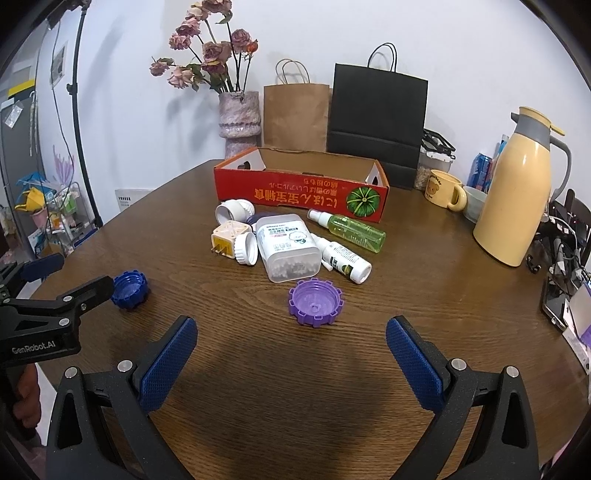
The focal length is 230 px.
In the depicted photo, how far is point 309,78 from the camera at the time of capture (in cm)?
54.6

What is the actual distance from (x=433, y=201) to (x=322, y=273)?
1.382 ft

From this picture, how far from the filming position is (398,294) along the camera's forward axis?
0.248 metres

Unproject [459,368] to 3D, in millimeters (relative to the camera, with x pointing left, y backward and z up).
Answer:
(-62, -58, -44)

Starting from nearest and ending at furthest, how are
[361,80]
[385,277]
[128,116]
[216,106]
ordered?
[385,277] → [361,80] → [216,106] → [128,116]

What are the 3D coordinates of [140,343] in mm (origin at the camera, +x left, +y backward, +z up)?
(155, -179, -96)

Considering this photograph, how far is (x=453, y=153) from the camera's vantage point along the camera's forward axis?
485mm

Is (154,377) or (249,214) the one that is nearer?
(154,377)

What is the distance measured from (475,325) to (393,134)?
49.6cm

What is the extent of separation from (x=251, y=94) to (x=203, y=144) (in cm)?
31.3

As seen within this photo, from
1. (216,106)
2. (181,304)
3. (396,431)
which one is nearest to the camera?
(396,431)

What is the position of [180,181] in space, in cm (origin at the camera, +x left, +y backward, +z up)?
(31.1, -55.8, 19.1)

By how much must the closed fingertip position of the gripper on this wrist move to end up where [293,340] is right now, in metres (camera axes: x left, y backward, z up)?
(0.000, -0.072, -0.048)

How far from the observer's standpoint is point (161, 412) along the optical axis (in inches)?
5.04

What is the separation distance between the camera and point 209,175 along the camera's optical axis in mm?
583

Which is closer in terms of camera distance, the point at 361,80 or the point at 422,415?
the point at 422,415

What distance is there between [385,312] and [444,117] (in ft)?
2.186

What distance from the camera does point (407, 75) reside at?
1.290 feet

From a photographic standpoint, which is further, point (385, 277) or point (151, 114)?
point (151, 114)

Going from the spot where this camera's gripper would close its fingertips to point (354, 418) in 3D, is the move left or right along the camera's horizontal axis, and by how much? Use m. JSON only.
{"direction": "right", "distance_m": 0.048}

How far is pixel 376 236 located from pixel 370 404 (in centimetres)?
21.8

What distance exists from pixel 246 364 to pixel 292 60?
28.65 inches

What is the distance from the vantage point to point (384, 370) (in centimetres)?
17.2

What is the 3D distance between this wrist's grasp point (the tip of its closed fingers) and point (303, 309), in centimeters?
9.2

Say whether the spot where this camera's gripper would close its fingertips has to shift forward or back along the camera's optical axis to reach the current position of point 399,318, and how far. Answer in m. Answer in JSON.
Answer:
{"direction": "back", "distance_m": 0.030}

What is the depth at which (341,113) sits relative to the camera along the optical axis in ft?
1.658

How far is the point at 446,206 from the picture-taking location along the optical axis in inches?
18.83
